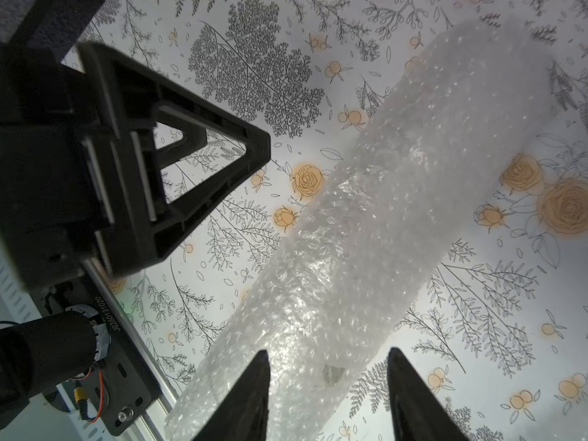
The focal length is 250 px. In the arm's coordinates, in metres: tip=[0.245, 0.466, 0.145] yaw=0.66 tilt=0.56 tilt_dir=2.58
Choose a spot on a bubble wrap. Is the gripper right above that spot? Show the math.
Bubble wrap: at (465, 109)
Where the gripper would land: (343, 322)
Gap right in the picture ~ 0.067 m
Gap up in the picture ~ 0.113 m
Picture right, in the arm's axes = (cos(yaw), sin(yaw)) = (cos(0.66), sin(0.66)) = (0.790, 0.613)
Picture up, in the arm's axes = (-sin(yaw), cos(yaw)) = (-0.613, 0.790)
Move = gap right * picture right + gap up * picture up = 0.067 * (0.790, 0.613) + 0.113 * (-0.613, 0.790) = (-0.016, 0.130) m
Goal = tip + move = (0.245, 0.466) + (-0.016, 0.130) = (0.229, 0.596) m
Distance to move = sqrt((-0.016)**2 + 0.130**2) = 0.131 m
Lined up (within 0.02 m)? 0.131 >= 0.02, so no
